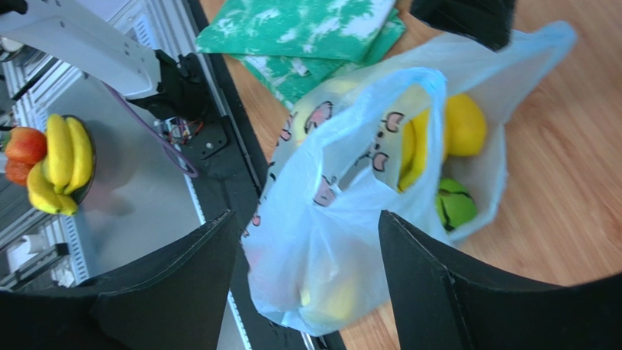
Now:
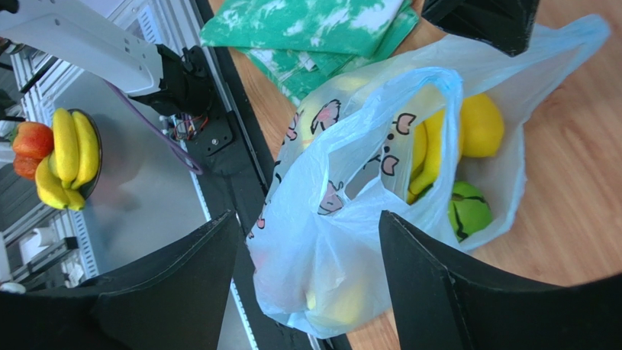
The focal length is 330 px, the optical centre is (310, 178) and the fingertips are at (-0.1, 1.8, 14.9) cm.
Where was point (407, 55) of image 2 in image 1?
[395, 58]
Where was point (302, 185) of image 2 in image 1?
[297, 179]
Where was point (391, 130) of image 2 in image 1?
[381, 128]
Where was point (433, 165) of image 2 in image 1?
[421, 161]
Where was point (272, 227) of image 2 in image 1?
[268, 223]
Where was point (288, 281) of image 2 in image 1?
[282, 277]
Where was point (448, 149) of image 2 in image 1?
[434, 143]
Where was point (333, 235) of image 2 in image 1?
[327, 228]
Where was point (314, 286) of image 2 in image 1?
[308, 282]
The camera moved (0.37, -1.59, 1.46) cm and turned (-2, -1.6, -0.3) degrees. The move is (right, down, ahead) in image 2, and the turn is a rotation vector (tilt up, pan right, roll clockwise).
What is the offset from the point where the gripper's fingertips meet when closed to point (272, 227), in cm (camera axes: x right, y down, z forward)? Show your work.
Match in image 1: (268, 223)
Lens distortion: small
With the camera's turn undone = (268, 223) rotated by (2, 1.6, 0.3) degrees = (277, 211)
Shift in y = 211 - 227 = -16 px
Pixels from centre = 211 - 178 = 33 px
Depth = (focal length · move down - pixels from centre · move ahead) / shift = (330 · (-1.59) - 33 · 1.46) / (-16) = (-524.7 - 48.18) / (-16) = -572.88 / (-16) = 35.8 cm
Right of the camera = (x - centre x) · depth / focal length = (272 - 310) · 35.8 / 330 = -4.1 cm
Down from the camera = (y - centre y) · depth / focal length = (227 - 178) · 35.8 / 330 = 5.3 cm
Offset = (right, down, depth) - fingertips = (-4.1, 5.3, 35.8) - (-0.1, 1.8, 14.9) = (-4.0, 3.5, 20.9) cm
If I closed now, would that point be between the fingertips? no
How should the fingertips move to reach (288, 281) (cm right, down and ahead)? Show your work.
Match in image 1: (282, 277)
Lens distortion: small
With the camera's turn undone = (282, 277) rotated by (2, 1.6, 0.3) degrees = (291, 264)
Shift in y = 264 - 281 = -17 px
Pixels from centre = 264 - 178 = 86 px
Depth = (focal length · move down - pixels from centre · move ahead) / shift = (330 · (-1.59) - 86 · 1.46) / (-17) = (-524.7 - 125.56) / (-17) = -650.26 / (-17) = 38.3 cm
Right of the camera ≈ -2.6 cm
Down from the camera ≈ 12.1 cm
Offset = (right, down, depth) - fingertips = (-2.6, 12.1, 38.3) - (-0.1, 1.8, 14.9) = (-2.5, 10.3, 23.4) cm
If I closed now, would that point be between the fingertips? no
